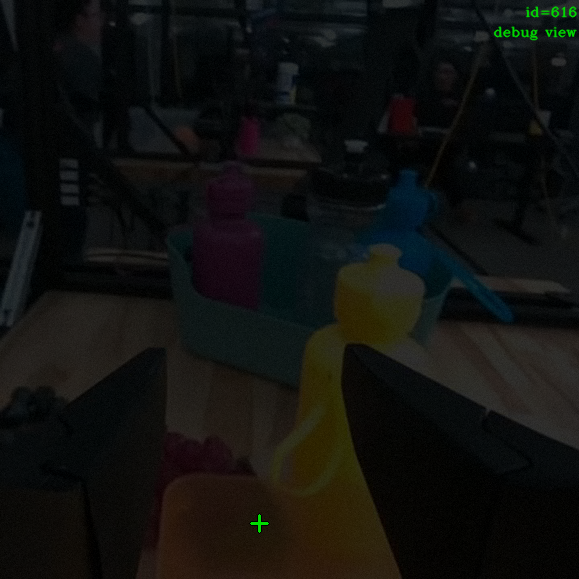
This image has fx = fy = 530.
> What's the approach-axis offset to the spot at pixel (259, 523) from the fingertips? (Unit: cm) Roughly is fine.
About 14cm
